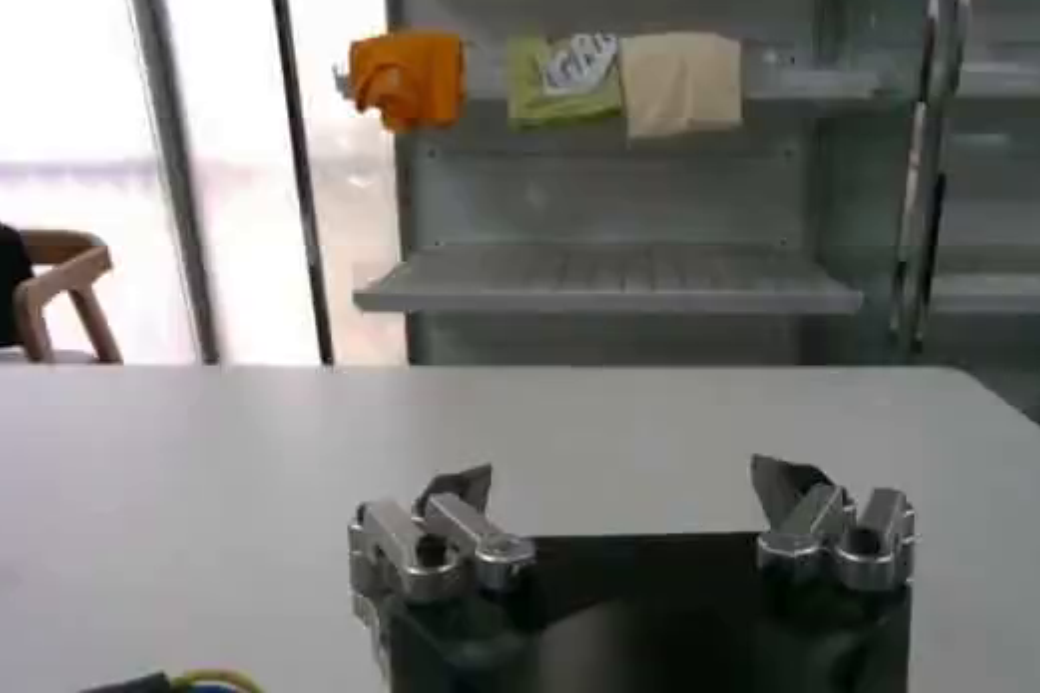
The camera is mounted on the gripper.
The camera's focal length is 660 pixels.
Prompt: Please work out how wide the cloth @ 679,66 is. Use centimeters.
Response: ~19.0 centimeters

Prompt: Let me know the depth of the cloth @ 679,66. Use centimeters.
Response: ~106.2 centimeters

